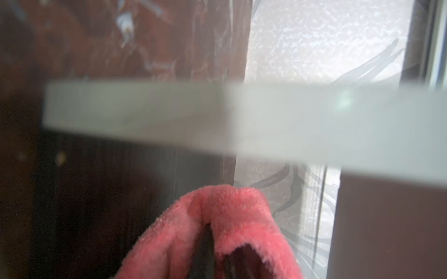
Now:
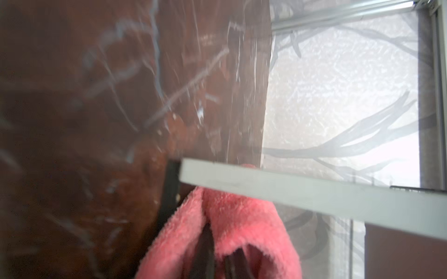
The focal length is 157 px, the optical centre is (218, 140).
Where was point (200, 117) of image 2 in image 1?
[126, 30]
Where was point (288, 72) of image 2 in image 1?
[273, 15]
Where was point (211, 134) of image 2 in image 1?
[155, 66]
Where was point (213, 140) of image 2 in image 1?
[161, 77]
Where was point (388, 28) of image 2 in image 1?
out of view
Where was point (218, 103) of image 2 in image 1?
[165, 21]
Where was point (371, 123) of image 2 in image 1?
[355, 76]
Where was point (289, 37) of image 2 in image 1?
out of view
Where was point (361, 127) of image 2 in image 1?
[345, 80]
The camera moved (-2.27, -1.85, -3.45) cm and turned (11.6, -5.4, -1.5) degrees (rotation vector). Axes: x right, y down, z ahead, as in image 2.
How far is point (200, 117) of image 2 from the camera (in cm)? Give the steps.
Same point in image 1: (126, 30)
Lens distortion: small, but non-square pixels can throw off triangulation
Depth ≈ 12.7 cm
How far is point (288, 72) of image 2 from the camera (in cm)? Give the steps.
Same point in image 1: (273, 15)
Lens distortion: small, but non-square pixels can throw off triangulation
Depth ≈ 50.6 cm
